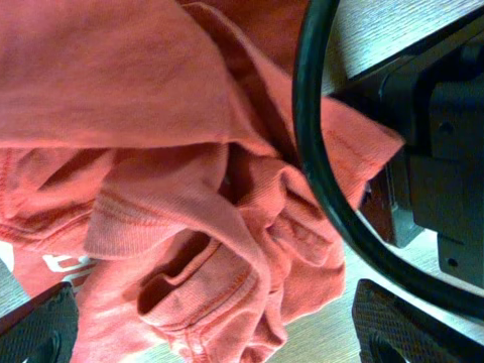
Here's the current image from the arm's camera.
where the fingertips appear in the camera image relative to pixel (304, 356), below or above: Above.
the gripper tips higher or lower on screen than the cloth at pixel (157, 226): Lower.
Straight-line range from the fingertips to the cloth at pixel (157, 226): 0.055 m.
